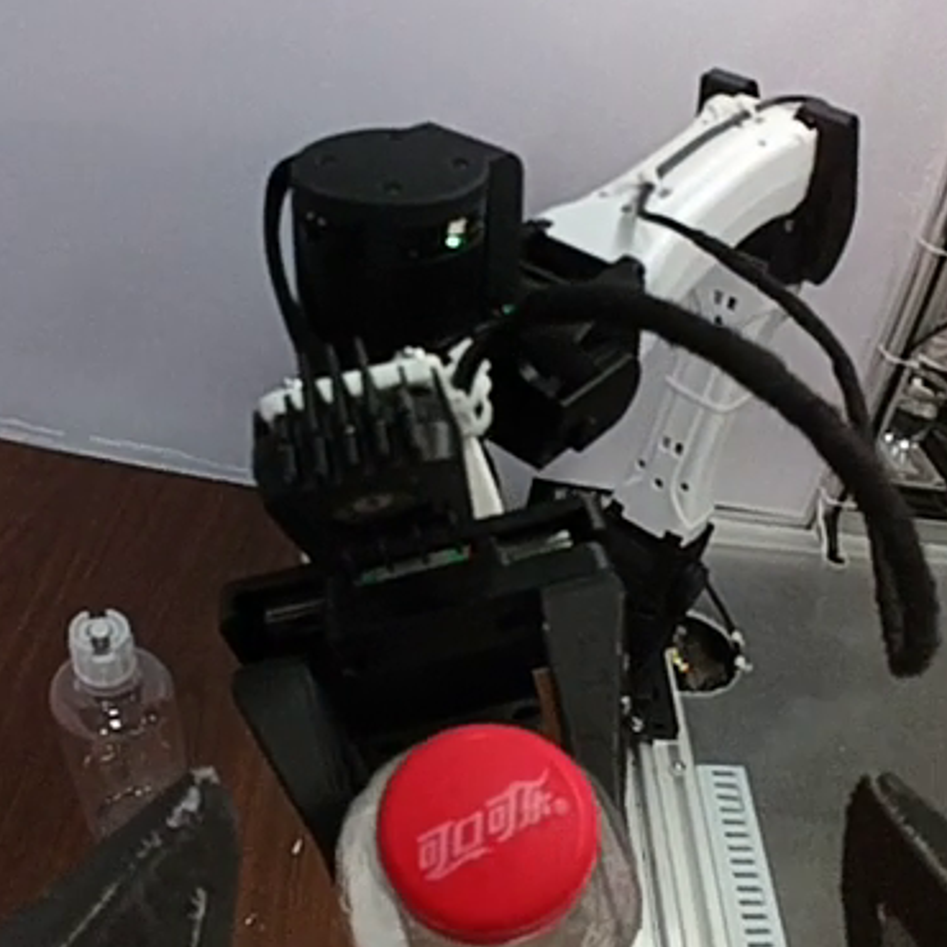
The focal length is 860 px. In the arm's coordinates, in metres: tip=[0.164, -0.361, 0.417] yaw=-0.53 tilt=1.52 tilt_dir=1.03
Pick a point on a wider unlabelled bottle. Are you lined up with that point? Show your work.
Wider unlabelled bottle: at (485, 853)
Spot straight below the gripper: (538, 839)
Gap right in the image: about -0.005 m
Gap up in the image: about -0.001 m
Image right, in the arm's axes = (cos(yaw), sin(yaw)) = (cos(-0.53), sin(-0.53)) = (0.863, -0.506)
Image up, in the arm's axes = (-sin(yaw), cos(yaw)) = (0.506, 0.863)
Move = gap right * image right + gap up * image up = -0.005 * (0.863, -0.506) + (-0.001) * (0.506, 0.863) = (-0.005, 0.002) m
Goal = tip + move = (0.164, -0.361) + (-0.005, 0.002) = (0.159, -0.359) m
Distance to move = sqrt((-0.005)^2 + 0.002^2) = 0.005 m
Lined up (within 0.02 m)? 0.005 < 0.02, so yes
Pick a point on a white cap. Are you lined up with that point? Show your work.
White cap: at (103, 638)
Spot straight below the gripper: (538, 839)
Gap right in the image: about -0.174 m
Gap up in the image: about 0.206 m
Image right, in the arm's axes = (cos(yaw), sin(yaw)) = (cos(-0.53), sin(-0.53)) = (0.863, -0.506)
Image up, in the arm's axes = (-sin(yaw), cos(yaw)) = (0.506, 0.863)
Move = gap right * image right + gap up * image up = -0.174 * (0.863, -0.506) + 0.206 * (0.506, 0.863) = (-0.046, 0.266) m
Goal = tip + move = (0.164, -0.361) + (-0.046, 0.266) = (0.118, -0.095) m
Distance to move = sqrt((-0.046)^2 + 0.266^2) = 0.270 m
Lined up (within 0.02 m)? 0.270 >= 0.02, so no
